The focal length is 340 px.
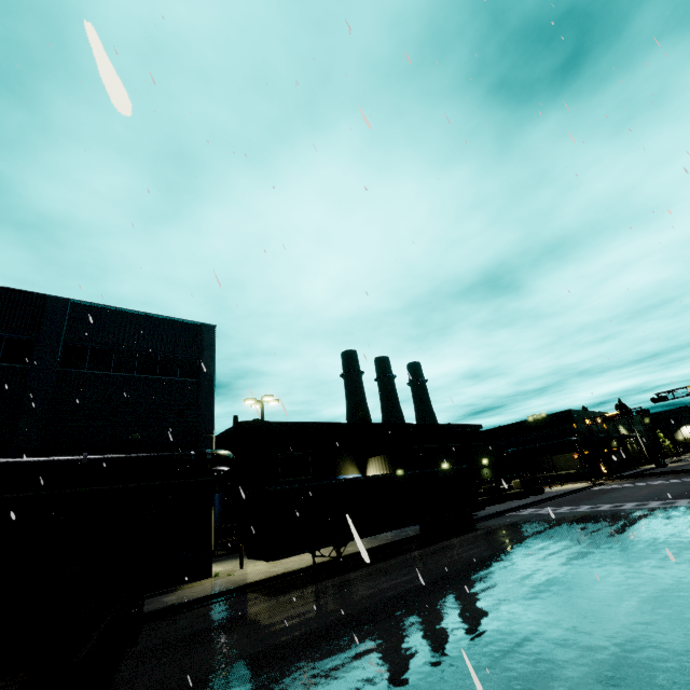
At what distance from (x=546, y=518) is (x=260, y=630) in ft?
69.4

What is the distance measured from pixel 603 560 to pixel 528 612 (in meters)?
5.68

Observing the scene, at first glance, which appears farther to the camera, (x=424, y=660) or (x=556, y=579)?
(x=556, y=579)

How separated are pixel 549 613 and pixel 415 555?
396 inches

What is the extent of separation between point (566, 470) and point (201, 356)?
2193 inches

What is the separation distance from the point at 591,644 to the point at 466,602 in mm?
3832

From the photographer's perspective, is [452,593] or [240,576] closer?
[452,593]

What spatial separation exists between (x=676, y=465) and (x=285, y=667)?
275ft

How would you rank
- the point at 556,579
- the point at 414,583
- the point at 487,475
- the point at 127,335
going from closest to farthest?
1. the point at 556,579
2. the point at 414,583
3. the point at 127,335
4. the point at 487,475

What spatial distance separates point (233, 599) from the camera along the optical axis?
1405 centimetres

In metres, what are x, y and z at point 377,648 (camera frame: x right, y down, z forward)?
(0.75, 6.93, 7.88)

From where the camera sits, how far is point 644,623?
284 inches

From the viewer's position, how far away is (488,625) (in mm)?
8188

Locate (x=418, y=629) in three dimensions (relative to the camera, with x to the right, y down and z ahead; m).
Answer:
(1.84, 7.08, 8.59)

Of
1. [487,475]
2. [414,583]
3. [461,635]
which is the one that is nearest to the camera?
[461,635]

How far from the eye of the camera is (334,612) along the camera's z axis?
10695 mm

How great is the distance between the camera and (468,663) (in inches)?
58.8

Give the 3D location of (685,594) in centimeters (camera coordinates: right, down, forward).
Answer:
(820, 601, 831)

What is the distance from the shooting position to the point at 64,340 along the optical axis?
60.3ft

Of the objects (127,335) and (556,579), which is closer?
(556,579)

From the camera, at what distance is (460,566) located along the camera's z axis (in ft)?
46.0

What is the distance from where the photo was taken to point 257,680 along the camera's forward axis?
7.22 m

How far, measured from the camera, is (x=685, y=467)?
53.4m
